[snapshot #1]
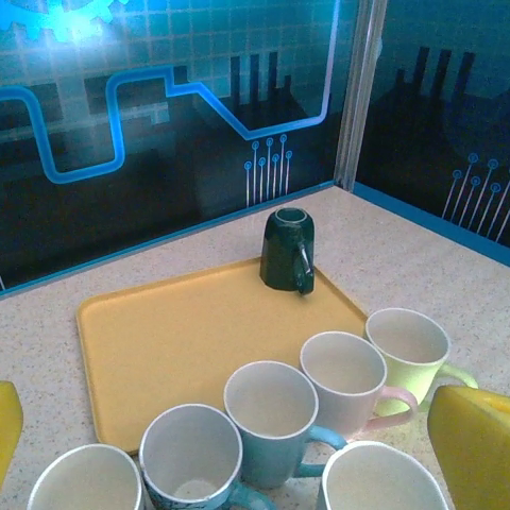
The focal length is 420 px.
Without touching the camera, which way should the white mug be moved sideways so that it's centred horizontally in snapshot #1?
Right
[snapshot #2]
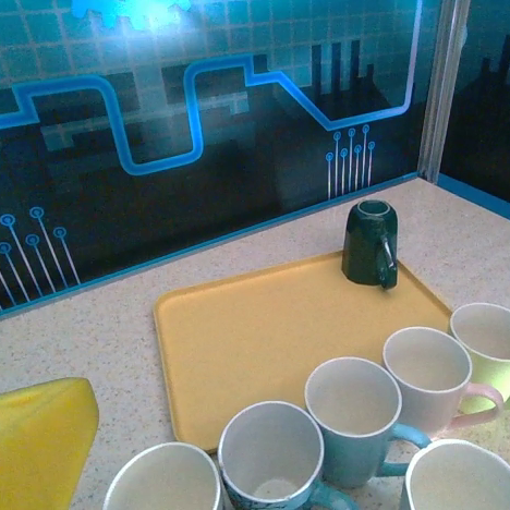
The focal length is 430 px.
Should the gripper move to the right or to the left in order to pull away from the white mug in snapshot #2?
Right
